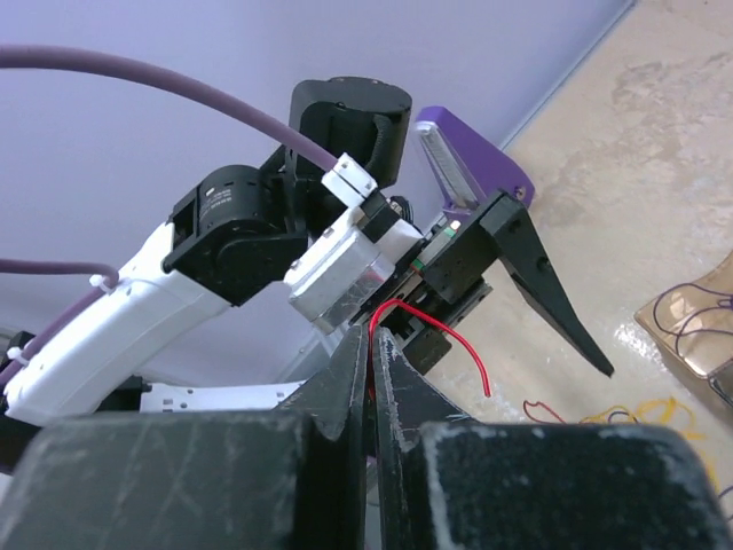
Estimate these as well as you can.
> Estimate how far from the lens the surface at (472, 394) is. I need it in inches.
22 in
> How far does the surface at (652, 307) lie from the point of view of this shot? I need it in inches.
17 in
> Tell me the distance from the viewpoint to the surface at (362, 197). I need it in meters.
0.18 m
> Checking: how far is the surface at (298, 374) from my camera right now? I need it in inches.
31 in
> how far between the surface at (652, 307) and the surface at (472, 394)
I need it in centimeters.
22 cm
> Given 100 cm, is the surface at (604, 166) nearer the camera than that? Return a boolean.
true
